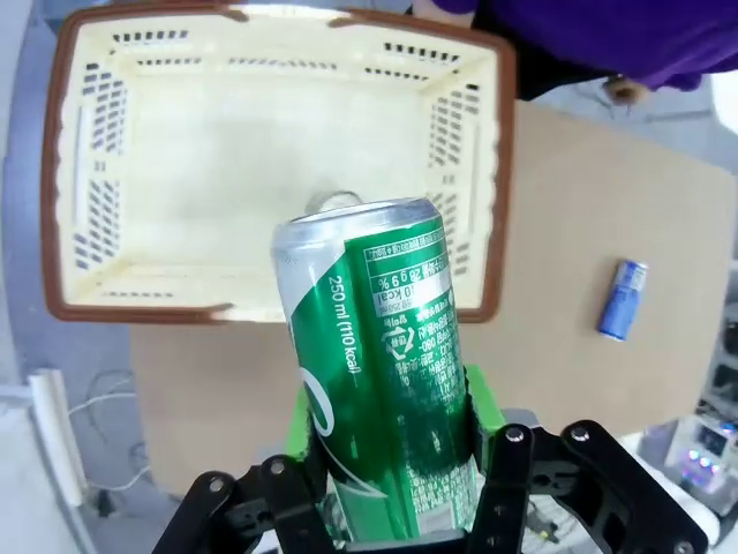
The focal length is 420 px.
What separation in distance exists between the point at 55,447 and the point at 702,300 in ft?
6.935

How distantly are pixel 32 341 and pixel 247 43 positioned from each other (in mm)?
1464

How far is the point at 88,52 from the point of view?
256mm

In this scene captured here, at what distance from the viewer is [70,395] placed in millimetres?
1251

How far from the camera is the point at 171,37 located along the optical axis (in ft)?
0.966

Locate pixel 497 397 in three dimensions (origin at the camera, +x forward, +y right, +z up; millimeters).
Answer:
(630, 192, -161)

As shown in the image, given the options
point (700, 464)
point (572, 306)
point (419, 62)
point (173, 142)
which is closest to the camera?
point (419, 62)

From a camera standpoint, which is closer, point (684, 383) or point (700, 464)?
point (684, 383)

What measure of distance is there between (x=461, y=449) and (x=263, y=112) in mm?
456

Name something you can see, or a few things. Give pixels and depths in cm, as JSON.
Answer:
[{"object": "Shopping basket", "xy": [503, 174], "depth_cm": 33.6}, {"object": "green can", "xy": [376, 336], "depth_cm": 10.6}]

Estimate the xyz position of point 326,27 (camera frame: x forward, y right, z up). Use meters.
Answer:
(0.293, -0.041, 0.222)

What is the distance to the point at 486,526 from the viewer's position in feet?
0.251

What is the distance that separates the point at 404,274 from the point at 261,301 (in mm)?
257

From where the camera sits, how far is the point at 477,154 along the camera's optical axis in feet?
1.202

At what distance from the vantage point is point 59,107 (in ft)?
0.768

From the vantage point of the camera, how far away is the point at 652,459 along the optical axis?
92.79 inches

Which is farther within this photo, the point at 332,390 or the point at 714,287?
the point at 714,287

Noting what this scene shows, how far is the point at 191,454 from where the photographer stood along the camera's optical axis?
532mm
